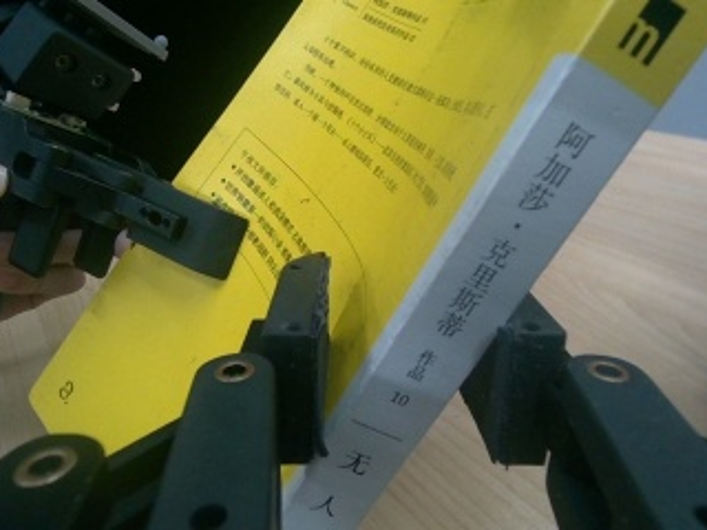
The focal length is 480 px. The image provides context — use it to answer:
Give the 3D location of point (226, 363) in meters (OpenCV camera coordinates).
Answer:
(-0.018, 0.014, 0.070)

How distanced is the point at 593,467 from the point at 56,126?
222 millimetres

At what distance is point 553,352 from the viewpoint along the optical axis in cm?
7.4

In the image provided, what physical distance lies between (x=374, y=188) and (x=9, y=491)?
0.279 feet

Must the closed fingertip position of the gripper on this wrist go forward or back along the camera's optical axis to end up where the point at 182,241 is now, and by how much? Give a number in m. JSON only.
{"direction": "forward", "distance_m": 0.056}

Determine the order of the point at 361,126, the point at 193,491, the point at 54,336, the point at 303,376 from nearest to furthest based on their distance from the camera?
the point at 193,491, the point at 303,376, the point at 361,126, the point at 54,336

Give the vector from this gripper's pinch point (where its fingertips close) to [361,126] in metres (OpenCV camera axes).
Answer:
(-0.006, -0.044, 0.019)

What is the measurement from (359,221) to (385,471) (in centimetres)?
5.5

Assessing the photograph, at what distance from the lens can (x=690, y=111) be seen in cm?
158.1

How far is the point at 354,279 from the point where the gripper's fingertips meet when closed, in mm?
13

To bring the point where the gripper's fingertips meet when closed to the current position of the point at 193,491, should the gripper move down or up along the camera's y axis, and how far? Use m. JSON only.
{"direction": "down", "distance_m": 0.017}

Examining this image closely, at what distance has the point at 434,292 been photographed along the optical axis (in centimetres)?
7.2

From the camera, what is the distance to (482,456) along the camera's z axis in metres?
0.207

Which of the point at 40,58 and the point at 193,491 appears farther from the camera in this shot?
the point at 40,58

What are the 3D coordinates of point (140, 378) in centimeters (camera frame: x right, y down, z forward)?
(-7.9, 4.2, 17.7)

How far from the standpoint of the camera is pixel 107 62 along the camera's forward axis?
220mm

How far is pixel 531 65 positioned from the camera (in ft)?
0.227

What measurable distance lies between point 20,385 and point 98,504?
0.283 metres

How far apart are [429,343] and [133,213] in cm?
13.4

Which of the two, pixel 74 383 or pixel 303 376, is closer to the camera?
pixel 303 376

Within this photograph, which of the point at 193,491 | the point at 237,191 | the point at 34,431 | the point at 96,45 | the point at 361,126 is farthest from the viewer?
the point at 34,431

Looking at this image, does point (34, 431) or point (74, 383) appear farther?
point (34, 431)

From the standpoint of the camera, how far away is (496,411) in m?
0.079

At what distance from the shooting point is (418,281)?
0.239ft

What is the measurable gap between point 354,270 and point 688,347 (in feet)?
0.729

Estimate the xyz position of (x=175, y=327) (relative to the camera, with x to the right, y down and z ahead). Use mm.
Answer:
(-65, 23, 176)

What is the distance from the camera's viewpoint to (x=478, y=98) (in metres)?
0.081
